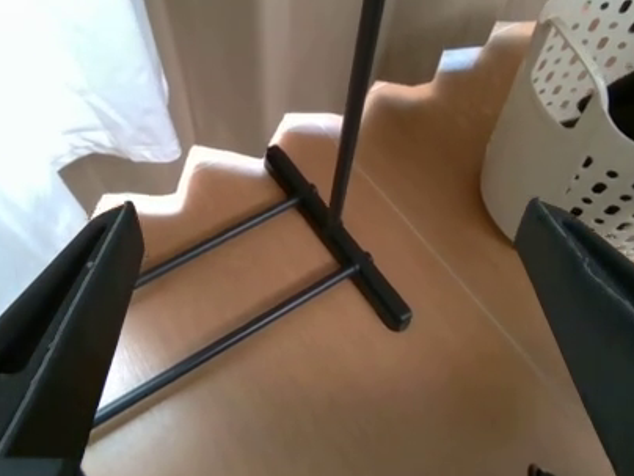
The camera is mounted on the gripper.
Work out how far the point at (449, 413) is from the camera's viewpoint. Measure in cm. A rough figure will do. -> About 77 centimetres.
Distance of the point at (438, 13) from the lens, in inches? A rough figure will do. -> About 37 inches.
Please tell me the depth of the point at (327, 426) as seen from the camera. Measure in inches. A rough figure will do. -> Close to 29 inches.
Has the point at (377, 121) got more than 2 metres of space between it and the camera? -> no
